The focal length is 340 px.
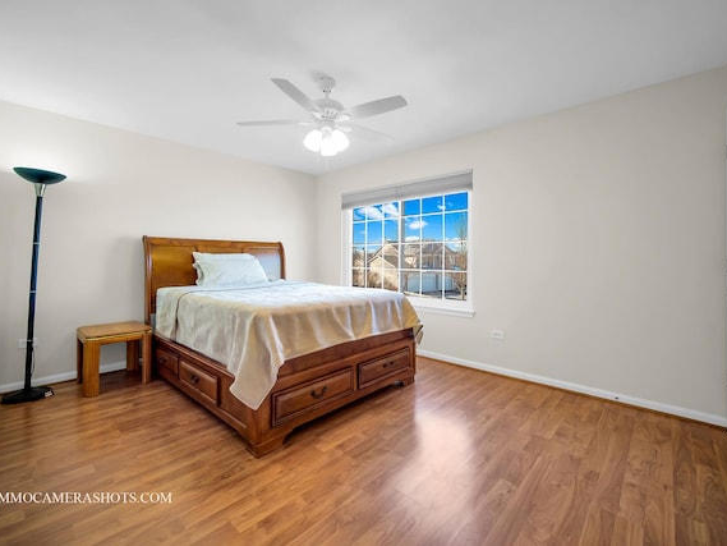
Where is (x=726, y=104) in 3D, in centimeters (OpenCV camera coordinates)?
(243, -113, 227)

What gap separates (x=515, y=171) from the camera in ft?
10.7

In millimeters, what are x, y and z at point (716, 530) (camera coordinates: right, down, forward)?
(1512, 1101, 1455)

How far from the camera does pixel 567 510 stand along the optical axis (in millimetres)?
1566

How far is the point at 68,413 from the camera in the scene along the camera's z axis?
2489mm

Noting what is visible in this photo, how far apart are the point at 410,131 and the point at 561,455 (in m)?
3.01

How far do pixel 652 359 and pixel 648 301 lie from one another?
45 centimetres

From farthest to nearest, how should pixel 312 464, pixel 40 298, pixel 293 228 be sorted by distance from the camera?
pixel 293 228, pixel 40 298, pixel 312 464

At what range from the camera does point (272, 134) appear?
3586mm

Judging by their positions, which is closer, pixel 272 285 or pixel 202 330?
pixel 202 330

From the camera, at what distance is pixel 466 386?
3076mm

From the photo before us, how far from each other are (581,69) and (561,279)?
1615 millimetres

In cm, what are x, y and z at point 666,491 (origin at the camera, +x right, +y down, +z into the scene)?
(151, 109, 169)

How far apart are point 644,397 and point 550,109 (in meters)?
2.46

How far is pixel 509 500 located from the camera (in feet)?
5.36

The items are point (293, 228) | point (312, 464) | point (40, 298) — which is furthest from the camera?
point (293, 228)

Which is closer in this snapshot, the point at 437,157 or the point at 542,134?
the point at 542,134

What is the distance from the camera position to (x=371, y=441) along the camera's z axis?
2154 millimetres

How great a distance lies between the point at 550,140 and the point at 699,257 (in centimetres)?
144

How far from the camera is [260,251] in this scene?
14.7 ft

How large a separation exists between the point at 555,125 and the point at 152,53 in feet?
10.4

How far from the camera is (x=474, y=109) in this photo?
9.76ft

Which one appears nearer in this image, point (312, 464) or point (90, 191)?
point (312, 464)
